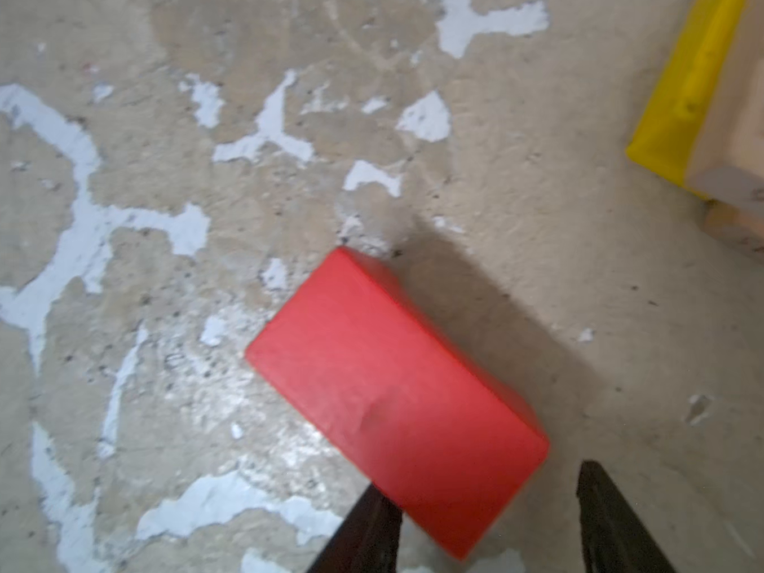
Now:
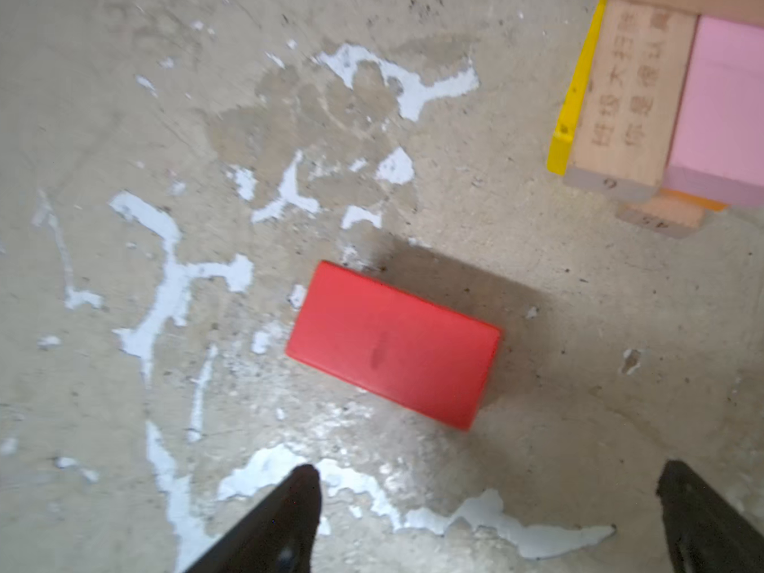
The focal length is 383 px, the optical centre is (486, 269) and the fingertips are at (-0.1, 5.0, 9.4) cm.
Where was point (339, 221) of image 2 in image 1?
[340, 179]
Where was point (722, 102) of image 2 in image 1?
out of view
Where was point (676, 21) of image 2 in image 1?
out of view
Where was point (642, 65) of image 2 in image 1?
out of view
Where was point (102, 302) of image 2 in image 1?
out of view
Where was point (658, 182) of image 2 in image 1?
out of view
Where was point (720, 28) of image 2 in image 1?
out of view
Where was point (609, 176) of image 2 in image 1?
out of view
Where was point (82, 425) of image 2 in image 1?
out of view
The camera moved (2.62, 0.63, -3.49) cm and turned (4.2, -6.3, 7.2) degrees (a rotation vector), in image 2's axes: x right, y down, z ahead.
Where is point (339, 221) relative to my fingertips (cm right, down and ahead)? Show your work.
Match in image 1: (340, 179)
Lens distortion: small
With the camera's turn undone = (340, 179) rotated by (-4.2, 6.3, -7.2) degrees = (380, 226)
Disparity in x = 380 - 339 = 41 px
Pixels from centre = 380 - 486 = -106 px
Depth = (focal length * move right - pixels from centre * move ahead) / disparity = (383 * 2.62 - (-106) * (-3.49)) / 41 = (1003.46 - 369.94) / 41 = 633.52 / 41 = 15.5 cm
Right of the camera = (x - centre x) * depth / focal length = (339 - 486) * 15.5 / 383 = -5.9 cm
Down from the camera = (y - centre y) * depth / focal length = (221 - 269) * 15.5 / 383 = -1.9 cm
From the fingertips = (right, down, depth) - fingertips = (-5.9, -1.9, 15.5) - (-0.1, 5.0, 9.4) = (-5.8, -6.9, 6.1) cm
Between the fingers? no
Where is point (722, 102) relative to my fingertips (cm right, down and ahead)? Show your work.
Match in image 1: out of view, so can't triangulate
Depth by eye ≈ 9.8 cm
Right of the camera ≈ 6.0 cm
Down from the camera ≈ -4.0 cm
From the fingertips = (right, down, depth) - fingertips = (6.0, -4.0, 9.8) - (-0.1, 5.0, 9.4) = (6.1, -9.0, 0.4) cm
Between the fingers? no
